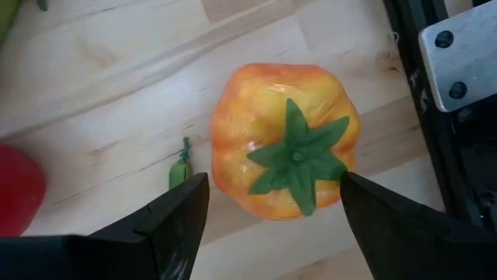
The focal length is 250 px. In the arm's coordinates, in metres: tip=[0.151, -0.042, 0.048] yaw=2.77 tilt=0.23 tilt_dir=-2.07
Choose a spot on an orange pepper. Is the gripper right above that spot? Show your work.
Orange pepper: pixel (283, 152)
Going straight down, the gripper lands at: (276, 184)
Offset right in the picture ~ 0.002 m
Offset up in the picture ~ 0.015 m
Picture right, in the arm's axes = (cos(yaw), sin(yaw)) = (cos(2.77), sin(2.77)) = (-0.932, 0.363)
Picture up, in the arm's axes = (-sin(yaw), cos(yaw)) = (-0.363, -0.932)
Move = offset right * picture right + offset up * picture up = 0.002 * (-0.932, 0.363) + 0.015 * (-0.363, -0.932) = (-0.007, -0.013) m
Goal = tip + move = (0.151, -0.042) + (-0.007, -0.013) = (0.144, -0.055) m
Distance to move = sqrt((-0.007)**2 + (-0.013)**2) = 0.015 m
Lined up (within 0.02 m)? 0.015 < 0.02, so yes
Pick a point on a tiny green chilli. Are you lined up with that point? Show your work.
Tiny green chilli: pixel (179, 171)
Going straight down, the gripper lands at: (276, 184)
Offset right in the picture ~ -0.056 m
Offset up in the picture ~ -0.008 m (measured parallel to the ground, though from here the point appears above the landing spot)
Picture right, in the arm's axes = (cos(yaw), sin(yaw)) = (cos(2.77), sin(2.77)) = (-0.932, 0.363)
Picture up, in the arm's axes = (-sin(yaw), cos(yaw)) = (-0.363, -0.932)
Move = offset right * picture right + offset up * picture up = -0.056 * (-0.932, 0.363) + (-0.008) * (-0.363, -0.932) = (0.055, -0.013) m
Goal = tip + move = (0.151, -0.042) + (0.055, -0.013) = (0.206, -0.055) m
Distance to move = sqrt(0.055**2 + (-0.013)**2) = 0.057 m
Lined up (within 0.02 m)? 0.057 >= 0.02, so no
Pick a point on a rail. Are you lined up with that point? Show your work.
Rail: pixel (435, 124)
Going straight down, the gripper lands at: (276, 184)
Offset right in the picture ~ 0.103 m
Offset up in the picture ~ 0.023 m
Picture right, in the arm's axes = (cos(yaw), sin(yaw)) = (cos(2.77), sin(2.77)) = (-0.932, 0.363)
Picture up, in the arm's axes = (-sin(yaw), cos(yaw)) = (-0.363, -0.932)
Move = offset right * picture right + offset up * picture up = 0.103 * (-0.932, 0.363) + 0.023 * (-0.363, -0.932) = (-0.104, 0.016) m
Goal = tip + move = (0.151, -0.042) + (-0.104, 0.016) = (0.047, -0.026) m
Distance to move = sqrt((-0.104)**2 + 0.016**2) = 0.105 m
Lined up (within 0.02 m)? 0.105 >= 0.02, so no
